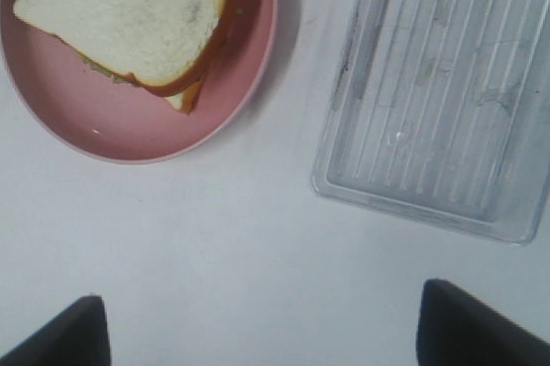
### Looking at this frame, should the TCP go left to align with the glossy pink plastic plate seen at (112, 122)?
Yes

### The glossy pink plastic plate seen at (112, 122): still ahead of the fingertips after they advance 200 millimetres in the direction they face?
Yes

